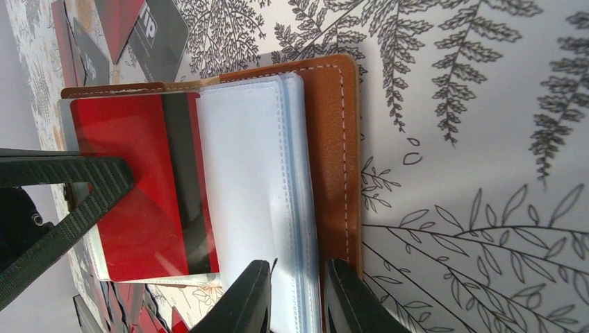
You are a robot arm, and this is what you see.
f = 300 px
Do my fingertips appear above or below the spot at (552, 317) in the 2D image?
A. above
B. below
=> A
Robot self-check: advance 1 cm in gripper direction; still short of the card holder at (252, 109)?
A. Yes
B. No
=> A
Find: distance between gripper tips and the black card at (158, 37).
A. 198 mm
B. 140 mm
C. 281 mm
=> B
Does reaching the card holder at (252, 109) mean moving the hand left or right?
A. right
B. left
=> B
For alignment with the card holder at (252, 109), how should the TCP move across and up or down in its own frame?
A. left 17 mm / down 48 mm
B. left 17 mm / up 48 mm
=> B
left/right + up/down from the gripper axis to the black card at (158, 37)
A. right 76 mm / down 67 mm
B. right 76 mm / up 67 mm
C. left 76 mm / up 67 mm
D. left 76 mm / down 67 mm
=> C
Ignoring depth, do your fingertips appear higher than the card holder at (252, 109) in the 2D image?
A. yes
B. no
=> B
